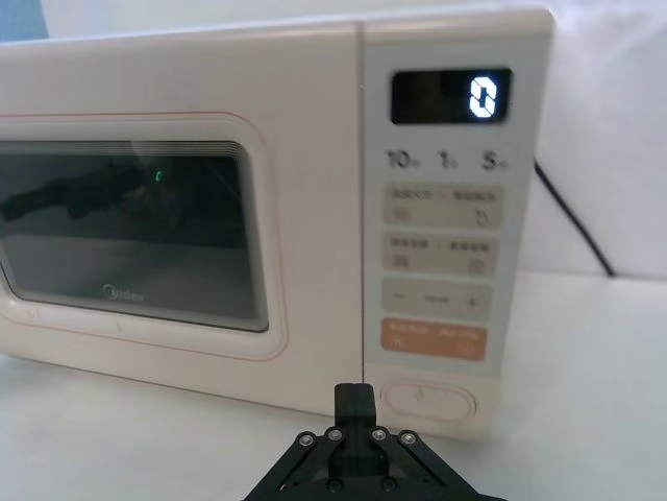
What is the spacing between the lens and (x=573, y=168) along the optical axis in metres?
0.456

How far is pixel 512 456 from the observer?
0.256 meters

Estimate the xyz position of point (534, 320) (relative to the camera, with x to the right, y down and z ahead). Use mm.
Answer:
(186, 62, 377)

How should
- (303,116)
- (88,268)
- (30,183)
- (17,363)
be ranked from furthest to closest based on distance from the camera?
1. (17,363)
2. (88,268)
3. (30,183)
4. (303,116)

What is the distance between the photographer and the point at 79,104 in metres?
0.229

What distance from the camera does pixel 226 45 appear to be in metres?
0.194

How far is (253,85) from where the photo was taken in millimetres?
200

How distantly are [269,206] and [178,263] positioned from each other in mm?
85

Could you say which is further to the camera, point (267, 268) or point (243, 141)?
point (267, 268)

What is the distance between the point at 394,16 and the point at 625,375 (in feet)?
1.001

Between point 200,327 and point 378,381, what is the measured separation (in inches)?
5.09

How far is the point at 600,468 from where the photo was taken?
24.4cm

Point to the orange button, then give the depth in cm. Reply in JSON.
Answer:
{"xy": [433, 340], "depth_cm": 23.7}

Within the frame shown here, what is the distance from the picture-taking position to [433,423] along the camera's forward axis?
10.54 inches

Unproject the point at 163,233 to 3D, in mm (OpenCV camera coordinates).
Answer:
(-109, -13, 262)

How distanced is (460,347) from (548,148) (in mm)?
325

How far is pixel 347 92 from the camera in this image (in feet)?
0.618

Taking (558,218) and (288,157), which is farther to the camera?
(558,218)
